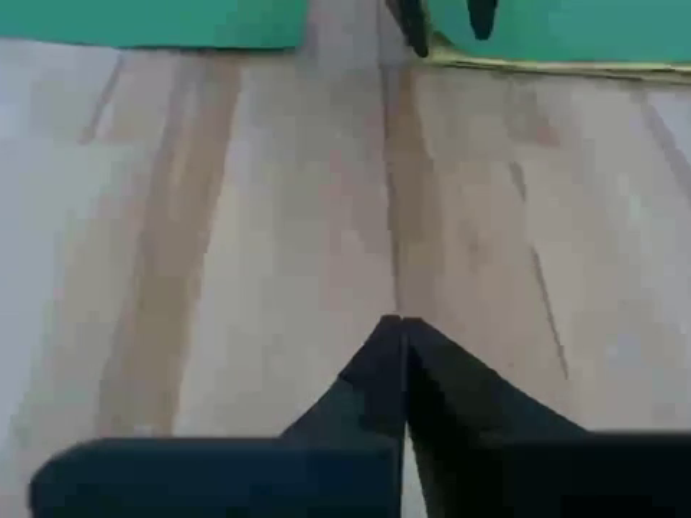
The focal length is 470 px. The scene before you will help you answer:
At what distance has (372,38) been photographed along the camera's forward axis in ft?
0.860

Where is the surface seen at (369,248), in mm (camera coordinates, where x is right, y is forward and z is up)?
(9, 179, 4)

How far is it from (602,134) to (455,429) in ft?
0.723

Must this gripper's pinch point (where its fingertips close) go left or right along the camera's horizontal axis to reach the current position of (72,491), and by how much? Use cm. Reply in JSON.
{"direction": "left", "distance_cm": 3.6}

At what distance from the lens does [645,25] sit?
28.6 centimetres

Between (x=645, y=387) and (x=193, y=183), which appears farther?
(x=193, y=183)

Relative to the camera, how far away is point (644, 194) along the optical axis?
20.8 centimetres

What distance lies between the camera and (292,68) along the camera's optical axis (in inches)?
9.43

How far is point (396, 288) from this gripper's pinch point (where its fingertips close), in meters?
0.062

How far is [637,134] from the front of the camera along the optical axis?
23.3 centimetres

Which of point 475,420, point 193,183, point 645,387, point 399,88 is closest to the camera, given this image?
point 475,420

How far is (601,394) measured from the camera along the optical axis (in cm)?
15.1

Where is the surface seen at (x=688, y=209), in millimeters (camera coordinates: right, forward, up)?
(157, 204, 23)

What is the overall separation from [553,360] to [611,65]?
19.4cm

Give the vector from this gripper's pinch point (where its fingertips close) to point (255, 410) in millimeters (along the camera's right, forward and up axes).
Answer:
(-42, 33, -27)

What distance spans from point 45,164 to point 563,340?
210 mm

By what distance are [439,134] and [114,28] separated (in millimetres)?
176

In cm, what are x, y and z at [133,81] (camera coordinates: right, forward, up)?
(-10.0, 22.4, 8.4)

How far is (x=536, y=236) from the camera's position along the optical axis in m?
0.189

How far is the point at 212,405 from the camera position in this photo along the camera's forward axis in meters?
0.141

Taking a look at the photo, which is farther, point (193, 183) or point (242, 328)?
point (193, 183)

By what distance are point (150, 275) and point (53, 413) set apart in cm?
5.1

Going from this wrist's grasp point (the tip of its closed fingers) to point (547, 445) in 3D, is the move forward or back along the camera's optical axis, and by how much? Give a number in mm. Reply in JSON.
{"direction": "back", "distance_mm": 68}

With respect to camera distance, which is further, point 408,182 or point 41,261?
point 408,182

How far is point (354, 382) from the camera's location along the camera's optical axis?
0.072 meters

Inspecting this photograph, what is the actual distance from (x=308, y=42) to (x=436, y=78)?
0.072 metres

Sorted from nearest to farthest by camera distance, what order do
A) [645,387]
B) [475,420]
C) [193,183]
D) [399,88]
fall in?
[475,420]
[645,387]
[193,183]
[399,88]
